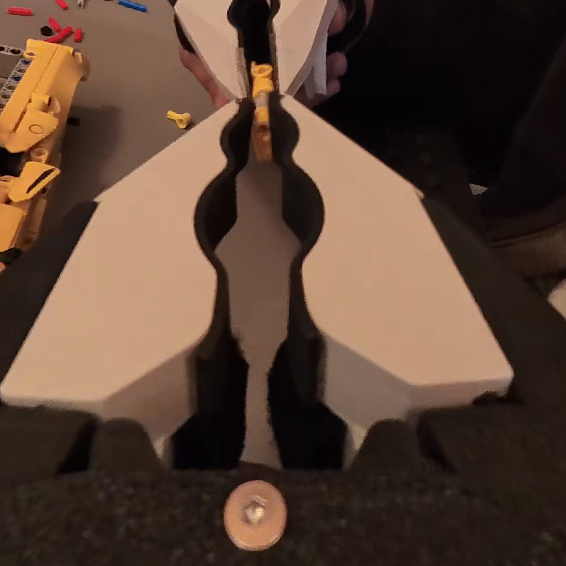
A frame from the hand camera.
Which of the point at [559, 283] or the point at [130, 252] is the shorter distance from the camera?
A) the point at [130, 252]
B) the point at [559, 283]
A
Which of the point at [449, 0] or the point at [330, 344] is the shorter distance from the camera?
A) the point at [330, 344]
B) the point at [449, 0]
A
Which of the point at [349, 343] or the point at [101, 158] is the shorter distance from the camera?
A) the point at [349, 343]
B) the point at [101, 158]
A
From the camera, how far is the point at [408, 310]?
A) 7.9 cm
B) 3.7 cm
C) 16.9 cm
A
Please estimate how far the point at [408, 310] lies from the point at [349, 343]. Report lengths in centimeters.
1.1 cm.
